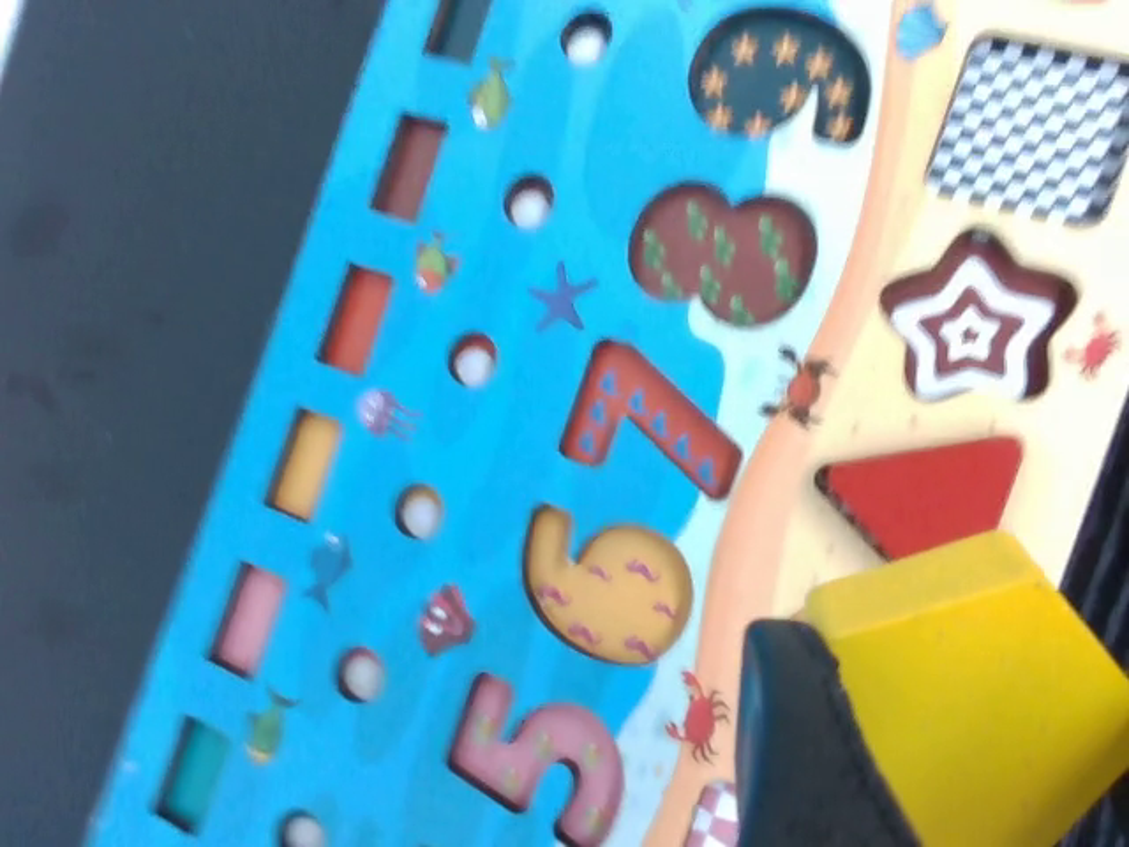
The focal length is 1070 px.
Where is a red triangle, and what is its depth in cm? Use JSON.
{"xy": [918, 496], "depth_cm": 19.8}
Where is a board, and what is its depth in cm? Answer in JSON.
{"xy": [355, 443], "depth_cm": 24.5}
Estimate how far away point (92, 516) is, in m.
0.271
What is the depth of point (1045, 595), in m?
0.109
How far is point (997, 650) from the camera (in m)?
0.110
